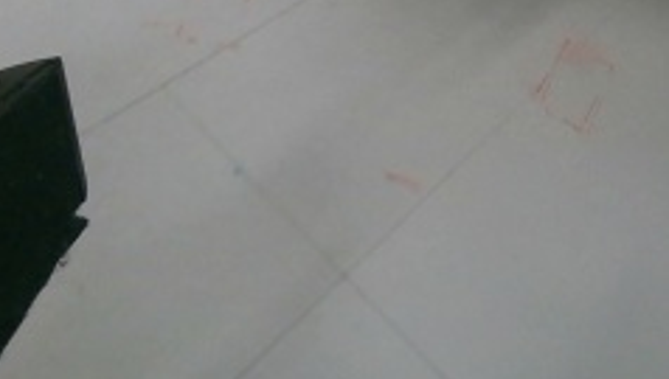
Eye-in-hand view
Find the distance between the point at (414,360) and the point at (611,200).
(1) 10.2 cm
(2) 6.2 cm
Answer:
1
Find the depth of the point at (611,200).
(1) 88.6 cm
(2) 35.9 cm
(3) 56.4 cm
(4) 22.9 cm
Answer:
4
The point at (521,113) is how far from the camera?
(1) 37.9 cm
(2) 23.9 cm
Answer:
2
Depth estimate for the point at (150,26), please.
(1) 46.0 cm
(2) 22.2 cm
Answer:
2
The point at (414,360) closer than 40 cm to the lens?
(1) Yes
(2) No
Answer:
1
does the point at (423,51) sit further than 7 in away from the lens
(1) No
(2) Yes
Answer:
2
